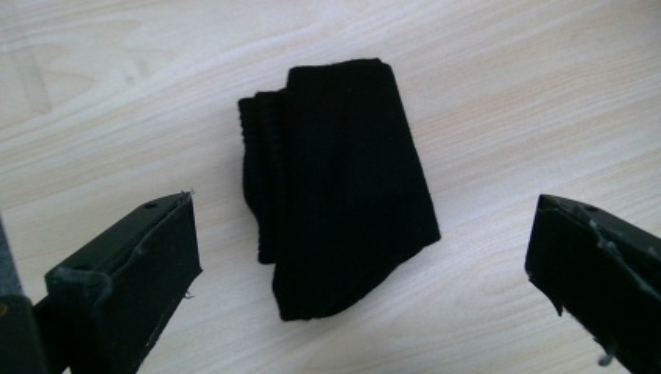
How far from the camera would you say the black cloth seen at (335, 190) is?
That's 0.15 meters.
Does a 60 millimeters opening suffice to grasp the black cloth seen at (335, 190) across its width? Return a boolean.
False
